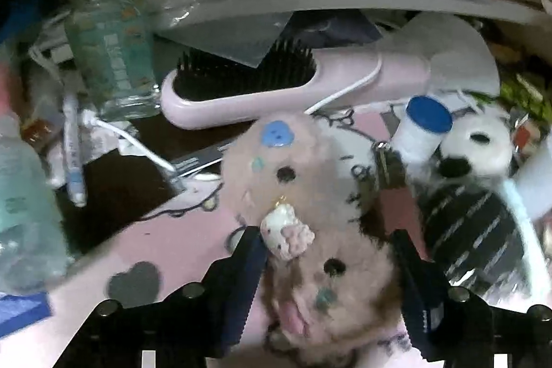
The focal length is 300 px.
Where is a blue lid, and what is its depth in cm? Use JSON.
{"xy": [429, 113], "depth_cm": 16.8}
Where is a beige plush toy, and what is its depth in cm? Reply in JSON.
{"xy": [331, 282], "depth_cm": 10.0}
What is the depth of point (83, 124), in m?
0.15
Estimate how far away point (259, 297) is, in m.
0.12
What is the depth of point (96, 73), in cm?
14.1
